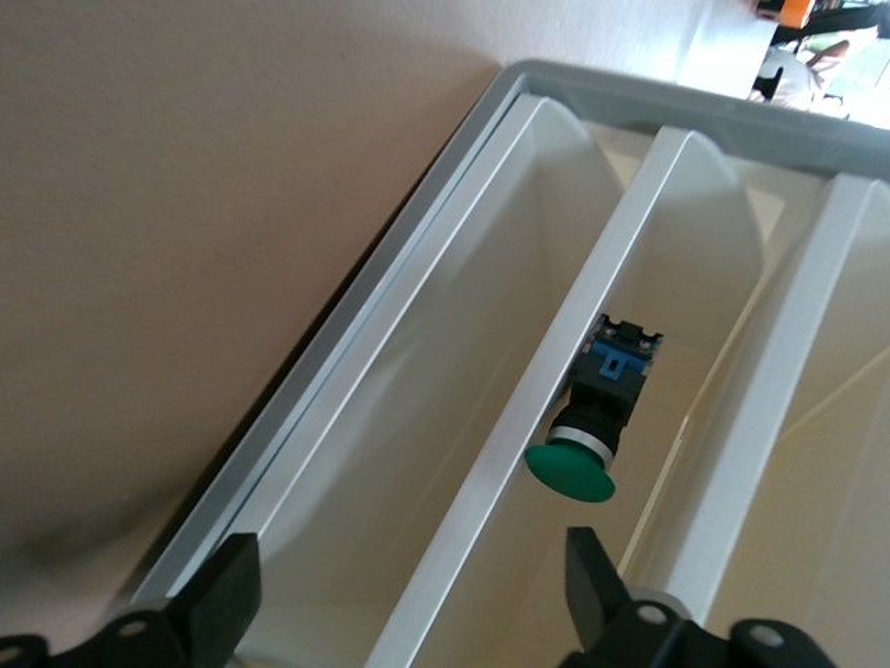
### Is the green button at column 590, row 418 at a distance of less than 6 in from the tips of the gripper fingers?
yes

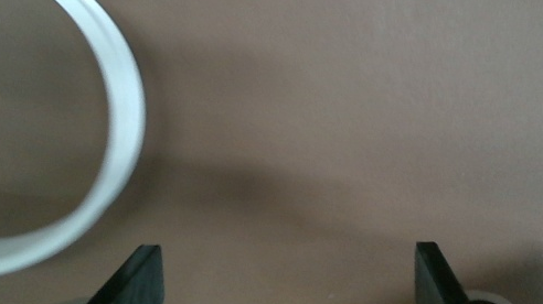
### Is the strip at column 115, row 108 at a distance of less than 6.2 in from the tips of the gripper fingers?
yes

